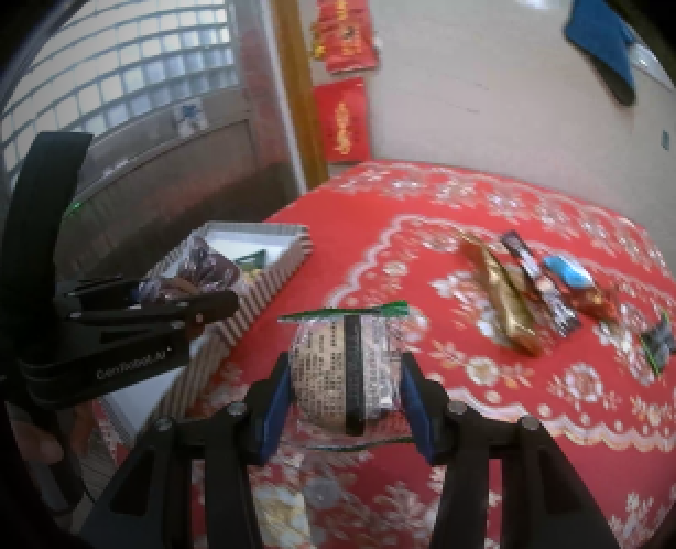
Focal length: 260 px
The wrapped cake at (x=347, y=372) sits 10.2 cm from the camera.
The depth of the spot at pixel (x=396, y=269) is 30.0 cm.
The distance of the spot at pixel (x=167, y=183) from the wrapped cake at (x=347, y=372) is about 57.5 cm.
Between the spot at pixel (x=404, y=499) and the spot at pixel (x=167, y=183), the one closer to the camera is the spot at pixel (x=404, y=499).
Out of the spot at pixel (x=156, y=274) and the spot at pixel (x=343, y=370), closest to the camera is the spot at pixel (x=343, y=370).
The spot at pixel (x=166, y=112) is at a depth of 35.4 cm.
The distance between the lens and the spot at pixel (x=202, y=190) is 51.7 cm.
